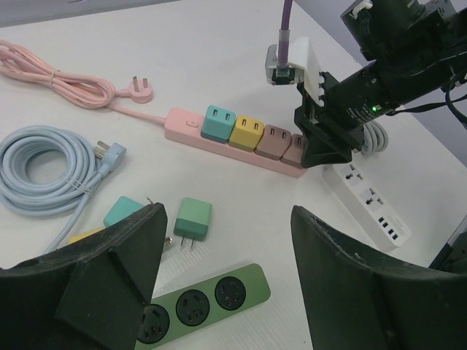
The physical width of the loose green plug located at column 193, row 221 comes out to 0.041 metres.
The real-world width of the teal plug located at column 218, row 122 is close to 0.039 metres.
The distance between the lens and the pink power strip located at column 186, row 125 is 0.421 metres.
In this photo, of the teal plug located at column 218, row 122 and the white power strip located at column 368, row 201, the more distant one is the white power strip.
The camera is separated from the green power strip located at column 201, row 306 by 0.309 metres.
